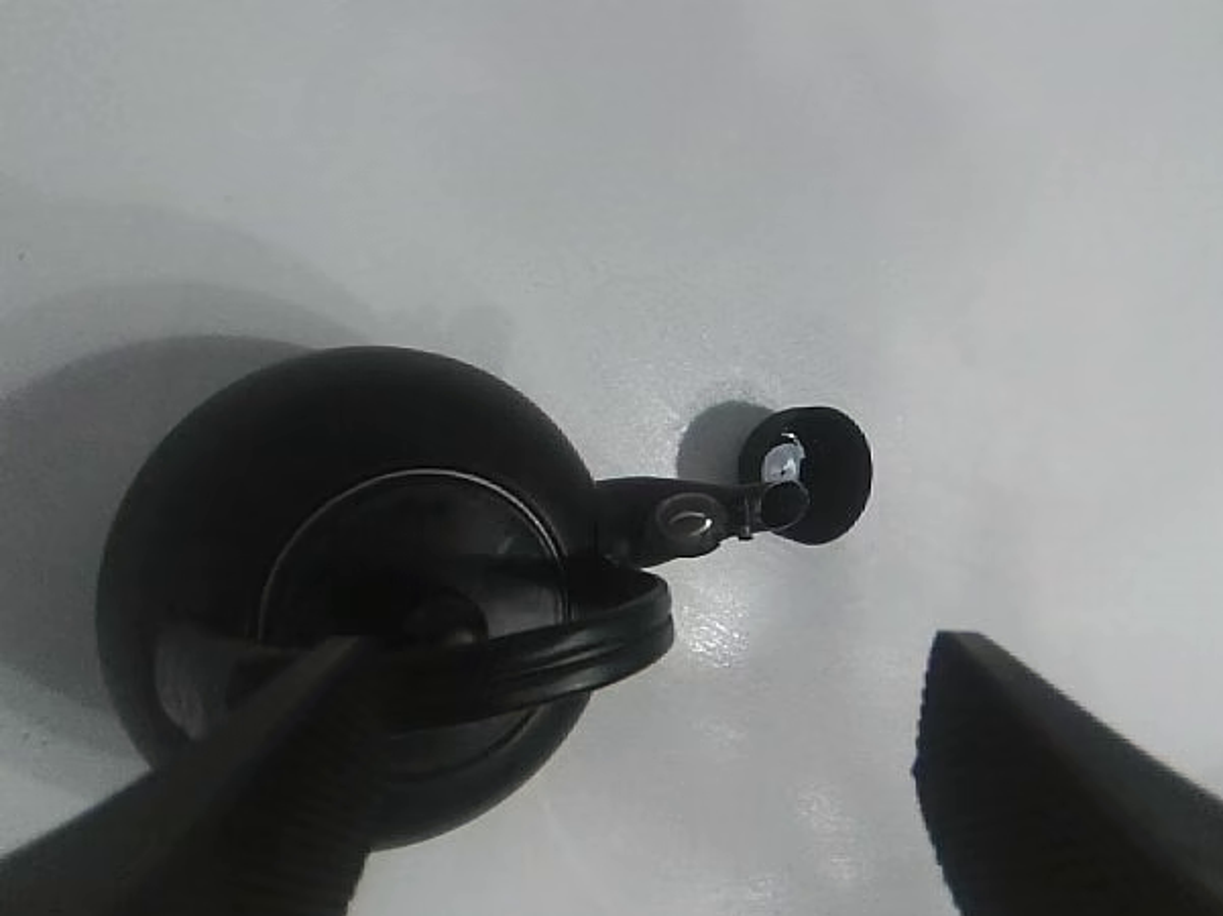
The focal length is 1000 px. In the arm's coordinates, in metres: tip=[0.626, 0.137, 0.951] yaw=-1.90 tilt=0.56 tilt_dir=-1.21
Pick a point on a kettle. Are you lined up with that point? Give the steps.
Kettle: at (348, 591)
Going straight down, the gripper lands at: (414, 578)
Error right in the image ~ -0.013 m
Error up in the image ~ -0.001 m
Image right, in the arm's axes = (cos(yaw), sin(yaw)) = (cos(-1.90), sin(-1.90)) = (-0.323, -0.946)
Image up, in the arm's axes = (-sin(yaw), cos(yaw)) = (0.946, -0.323)
Move = error right * image right + error up * image up = -0.013 * (-0.323, -0.946) + (-0.001) * (0.946, -0.323) = (0.003, 0.013) m
Goal = tip + move = (0.626, 0.137) + (0.003, 0.013) = (0.629, 0.150) m
Distance to move = sqrt(0.003**2 + 0.013**2) = 0.013 m
Lined up (within 0.02 m)? 0.013 < 0.02, so yes
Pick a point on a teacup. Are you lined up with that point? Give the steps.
Teacup: at (814, 475)
Going straight down, the gripper lands at: (414, 578)
Error right in the image ~ 0.164 m
Error up in the image ~ 0.018 m
Image right, in the arm's axes = (cos(yaw), sin(yaw)) = (cos(-1.90), sin(-1.90)) = (-0.323, -0.946)
Image up, in the arm's axes = (-sin(yaw), cos(yaw)) = (0.946, -0.323)
Move = error right * image right + error up * image up = 0.164 * (-0.323, -0.946) + 0.018 * (0.946, -0.323) = (-0.036, -0.161) m
Goal = tip + move = (0.626, 0.137) + (-0.036, -0.161) = (0.590, -0.024) m
Distance to move = sqrt((-0.036)**2 + (-0.161)**2) = 0.165 m
Lined up (within 0.02 m)? 0.165 >= 0.02, so no
